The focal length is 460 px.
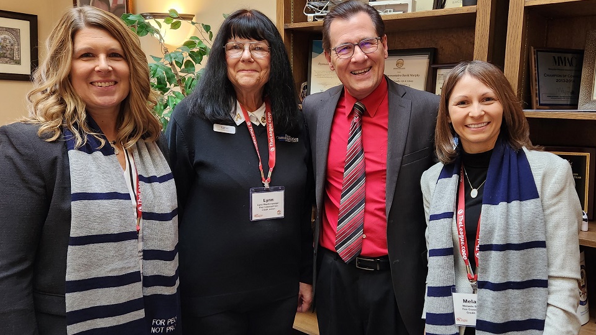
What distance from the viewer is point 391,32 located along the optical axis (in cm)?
235

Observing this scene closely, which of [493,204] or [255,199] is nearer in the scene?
[493,204]

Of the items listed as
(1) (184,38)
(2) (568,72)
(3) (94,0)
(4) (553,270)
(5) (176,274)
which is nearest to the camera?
(4) (553,270)

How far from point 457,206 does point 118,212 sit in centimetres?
100

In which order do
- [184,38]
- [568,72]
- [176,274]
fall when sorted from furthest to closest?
[184,38] > [568,72] > [176,274]

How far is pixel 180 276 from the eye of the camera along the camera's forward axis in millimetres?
1618

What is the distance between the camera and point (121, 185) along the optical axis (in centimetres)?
137

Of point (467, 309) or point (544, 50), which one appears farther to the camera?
point (544, 50)

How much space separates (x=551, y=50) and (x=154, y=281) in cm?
167

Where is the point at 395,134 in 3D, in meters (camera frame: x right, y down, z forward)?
(0.34, -0.12, 1.61)

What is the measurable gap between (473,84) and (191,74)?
229cm

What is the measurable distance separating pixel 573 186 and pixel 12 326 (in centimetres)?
153

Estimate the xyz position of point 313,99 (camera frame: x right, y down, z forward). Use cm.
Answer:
(7, -28, 190)

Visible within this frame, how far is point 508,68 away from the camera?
170cm

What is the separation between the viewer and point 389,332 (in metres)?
1.60

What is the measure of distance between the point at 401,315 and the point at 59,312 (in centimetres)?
104

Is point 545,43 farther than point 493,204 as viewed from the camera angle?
Yes

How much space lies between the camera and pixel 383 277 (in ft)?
5.24

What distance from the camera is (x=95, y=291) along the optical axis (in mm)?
1297

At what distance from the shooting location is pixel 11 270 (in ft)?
3.90

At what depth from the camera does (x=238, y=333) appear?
1.62 metres

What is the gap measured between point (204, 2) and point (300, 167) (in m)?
2.37

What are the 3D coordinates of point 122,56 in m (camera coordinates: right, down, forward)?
(-0.51, -0.33, 1.38)
